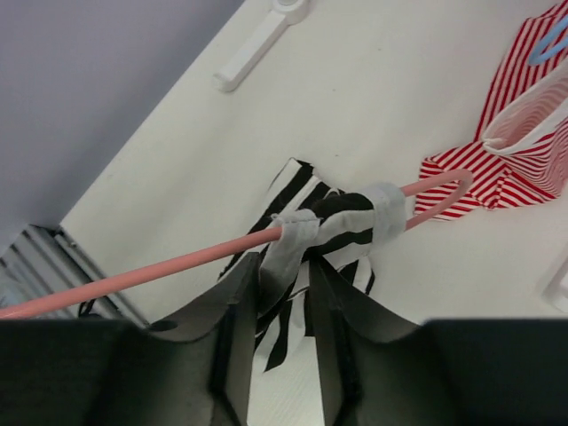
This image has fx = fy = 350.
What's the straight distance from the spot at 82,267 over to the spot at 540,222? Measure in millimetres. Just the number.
643
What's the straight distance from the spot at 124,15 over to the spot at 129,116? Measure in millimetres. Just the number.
163
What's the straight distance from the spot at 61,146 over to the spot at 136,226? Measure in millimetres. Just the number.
182
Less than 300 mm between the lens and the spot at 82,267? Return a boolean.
false
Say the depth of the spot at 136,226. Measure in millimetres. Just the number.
531
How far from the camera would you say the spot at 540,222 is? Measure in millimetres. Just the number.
401
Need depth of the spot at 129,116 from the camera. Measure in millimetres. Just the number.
610
